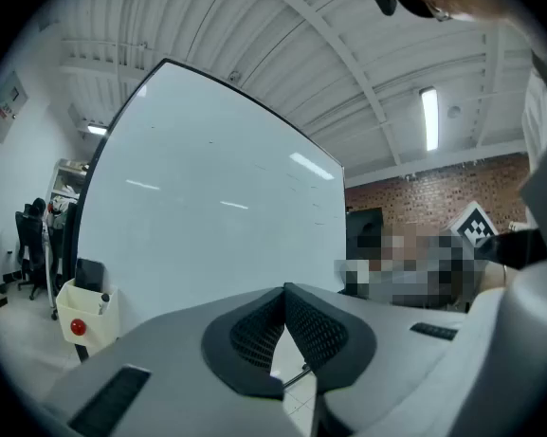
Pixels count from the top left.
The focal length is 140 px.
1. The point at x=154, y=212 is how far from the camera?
29.1 cm
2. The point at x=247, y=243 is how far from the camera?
44.6 cm
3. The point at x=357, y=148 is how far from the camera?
212.5 cm
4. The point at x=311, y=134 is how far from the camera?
202.9 cm
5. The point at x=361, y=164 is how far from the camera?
256.1 cm
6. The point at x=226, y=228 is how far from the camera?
40.6 cm
